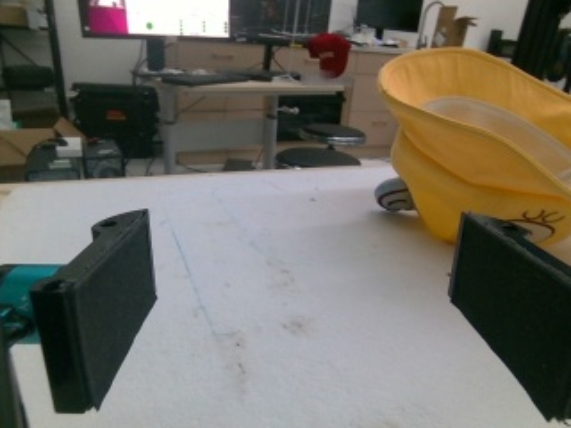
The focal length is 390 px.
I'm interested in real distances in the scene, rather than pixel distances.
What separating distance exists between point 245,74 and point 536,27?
112.3cm

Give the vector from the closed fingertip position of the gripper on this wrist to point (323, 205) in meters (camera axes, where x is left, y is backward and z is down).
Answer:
(-0.033, -0.262, -0.015)

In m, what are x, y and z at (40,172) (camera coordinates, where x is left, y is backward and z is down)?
(0.851, -1.291, -0.145)

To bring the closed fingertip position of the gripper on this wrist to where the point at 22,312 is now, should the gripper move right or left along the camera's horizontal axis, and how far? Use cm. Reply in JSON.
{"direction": "left", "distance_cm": 5.1}

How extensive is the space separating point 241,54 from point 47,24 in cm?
128.4

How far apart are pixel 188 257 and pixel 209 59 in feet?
8.000

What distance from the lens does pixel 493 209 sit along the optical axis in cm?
27.3

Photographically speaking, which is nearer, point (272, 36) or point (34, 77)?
point (272, 36)

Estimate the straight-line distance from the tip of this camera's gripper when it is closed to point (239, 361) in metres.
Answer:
0.097

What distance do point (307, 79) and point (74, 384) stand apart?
6.091ft

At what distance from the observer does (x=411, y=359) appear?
195 mm

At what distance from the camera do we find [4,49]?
8.175ft

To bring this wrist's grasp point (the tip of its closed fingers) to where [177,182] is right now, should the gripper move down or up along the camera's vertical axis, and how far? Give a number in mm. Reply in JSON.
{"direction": "up", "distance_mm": 40}

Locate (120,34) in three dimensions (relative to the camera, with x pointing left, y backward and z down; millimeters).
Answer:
(656, -1494, -712)

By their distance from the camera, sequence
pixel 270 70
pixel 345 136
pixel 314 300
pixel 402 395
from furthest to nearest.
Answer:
pixel 270 70
pixel 345 136
pixel 314 300
pixel 402 395

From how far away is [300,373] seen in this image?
0.180 m

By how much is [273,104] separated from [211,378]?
2003 mm

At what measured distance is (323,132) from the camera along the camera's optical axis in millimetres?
1817

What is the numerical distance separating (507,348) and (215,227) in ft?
0.831

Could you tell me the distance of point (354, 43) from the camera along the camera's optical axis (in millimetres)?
2853

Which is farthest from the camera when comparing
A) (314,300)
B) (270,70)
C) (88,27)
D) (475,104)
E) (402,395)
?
(270,70)

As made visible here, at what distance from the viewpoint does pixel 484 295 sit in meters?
0.091

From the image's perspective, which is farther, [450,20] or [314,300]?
[450,20]

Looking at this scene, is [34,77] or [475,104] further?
[34,77]

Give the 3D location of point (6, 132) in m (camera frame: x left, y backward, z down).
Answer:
(1.431, -1.893, -0.416)

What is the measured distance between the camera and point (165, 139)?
182.2 centimetres

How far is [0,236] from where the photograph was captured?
270 mm
